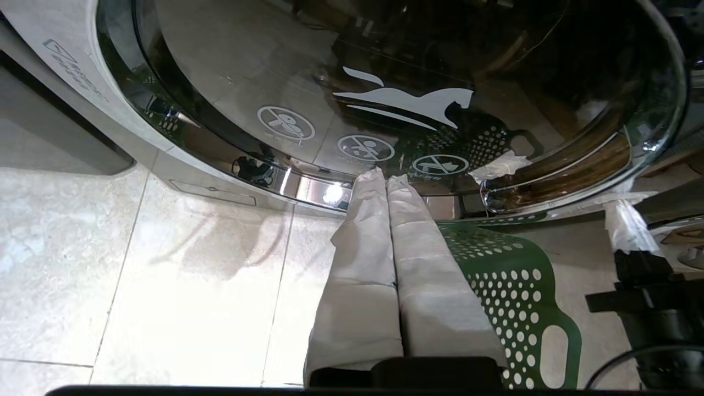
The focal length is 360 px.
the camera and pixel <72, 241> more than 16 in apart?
Yes.
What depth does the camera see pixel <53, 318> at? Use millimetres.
731 mm.
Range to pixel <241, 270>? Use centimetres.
82.1 cm.
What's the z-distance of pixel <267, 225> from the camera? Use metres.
0.854 m.
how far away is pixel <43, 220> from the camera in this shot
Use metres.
0.758 m.
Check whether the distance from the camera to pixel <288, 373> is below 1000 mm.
Yes.
